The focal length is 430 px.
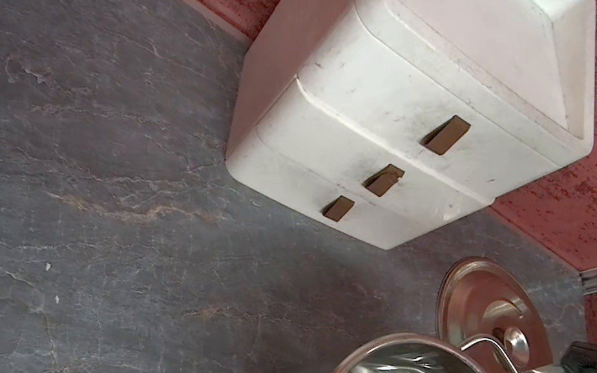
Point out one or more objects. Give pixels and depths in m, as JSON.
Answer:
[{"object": "white three-drawer box", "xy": [411, 100], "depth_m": 0.397}]

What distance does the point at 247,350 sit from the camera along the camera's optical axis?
1.434ft

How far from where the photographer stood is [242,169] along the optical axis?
0.501m

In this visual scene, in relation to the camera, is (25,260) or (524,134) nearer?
(25,260)

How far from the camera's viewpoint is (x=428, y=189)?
1.603ft

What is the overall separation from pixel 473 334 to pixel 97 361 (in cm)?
51.5

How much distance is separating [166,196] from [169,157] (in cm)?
4.5

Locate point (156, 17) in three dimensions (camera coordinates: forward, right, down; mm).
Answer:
(546, -174, -186)

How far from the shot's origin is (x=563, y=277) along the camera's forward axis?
2.821 feet

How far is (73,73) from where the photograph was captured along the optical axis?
1.487ft

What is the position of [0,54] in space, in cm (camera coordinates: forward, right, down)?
(41.7, -28.9, -11.8)

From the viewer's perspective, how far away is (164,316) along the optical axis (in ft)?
1.316

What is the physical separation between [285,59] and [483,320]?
0.467m

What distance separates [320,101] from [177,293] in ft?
0.719

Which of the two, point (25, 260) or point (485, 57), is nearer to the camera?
point (25, 260)

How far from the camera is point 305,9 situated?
1.490ft

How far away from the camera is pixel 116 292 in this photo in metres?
0.385

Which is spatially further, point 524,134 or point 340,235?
point 340,235
